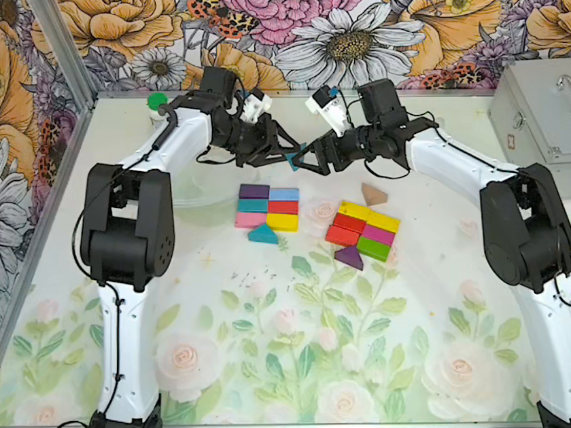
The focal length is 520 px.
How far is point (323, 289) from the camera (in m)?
0.929
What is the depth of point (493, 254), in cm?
63.7
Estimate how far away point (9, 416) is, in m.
0.797
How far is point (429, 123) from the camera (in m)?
0.801
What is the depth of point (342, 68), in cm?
123.3
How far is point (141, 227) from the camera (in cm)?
58.6
